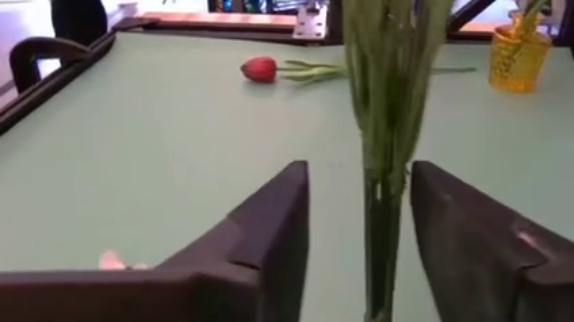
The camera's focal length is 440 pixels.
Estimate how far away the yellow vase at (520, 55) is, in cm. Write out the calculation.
Actual size ≈ 6.8 cm
Opposite edges: (492, 45), (543, 63)
Size in pixels = √((543 - 492)² + (63 - 45)²) = 54 px
Distance from the camera = focal length × actual size / size in pixels = 440 × 6.8 / 54 = 55.4 cm
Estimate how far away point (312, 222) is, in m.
0.361
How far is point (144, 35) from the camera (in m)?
0.713
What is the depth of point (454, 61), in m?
0.660
